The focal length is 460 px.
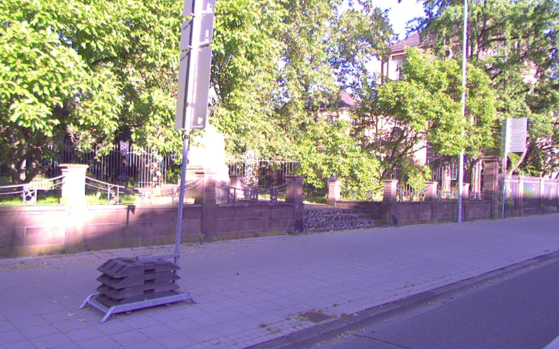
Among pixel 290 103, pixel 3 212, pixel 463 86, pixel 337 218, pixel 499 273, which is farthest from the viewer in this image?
pixel 290 103

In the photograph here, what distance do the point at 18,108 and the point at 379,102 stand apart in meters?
15.8

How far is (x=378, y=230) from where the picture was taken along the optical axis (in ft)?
44.1

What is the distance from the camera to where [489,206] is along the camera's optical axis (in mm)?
21670

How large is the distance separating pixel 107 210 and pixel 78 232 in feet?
2.14

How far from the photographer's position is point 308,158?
19906mm

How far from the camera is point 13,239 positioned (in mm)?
6786

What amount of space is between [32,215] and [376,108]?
1871 centimetres

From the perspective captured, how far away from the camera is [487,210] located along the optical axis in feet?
70.6

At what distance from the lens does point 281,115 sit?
121 feet

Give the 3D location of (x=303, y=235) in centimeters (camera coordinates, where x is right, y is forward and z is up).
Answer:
(56, 1130, -143)

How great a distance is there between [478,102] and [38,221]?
1875 cm

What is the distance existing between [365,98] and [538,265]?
12673 millimetres

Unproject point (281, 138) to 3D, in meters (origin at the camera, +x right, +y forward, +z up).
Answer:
(0.10, 36.20, 2.74)

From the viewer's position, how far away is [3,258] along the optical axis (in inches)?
257

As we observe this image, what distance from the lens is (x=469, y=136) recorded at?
1986 cm

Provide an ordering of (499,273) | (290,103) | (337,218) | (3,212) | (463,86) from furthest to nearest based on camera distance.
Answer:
1. (290,103)
2. (463,86)
3. (337,218)
4. (499,273)
5. (3,212)

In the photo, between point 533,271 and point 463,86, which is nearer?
point 533,271

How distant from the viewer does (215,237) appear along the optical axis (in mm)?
9814

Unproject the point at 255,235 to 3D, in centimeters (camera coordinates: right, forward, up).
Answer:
(-58, 1078, -138)

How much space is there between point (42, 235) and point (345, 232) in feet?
25.7

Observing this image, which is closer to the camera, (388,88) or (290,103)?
(388,88)

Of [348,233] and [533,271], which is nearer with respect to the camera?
[533,271]
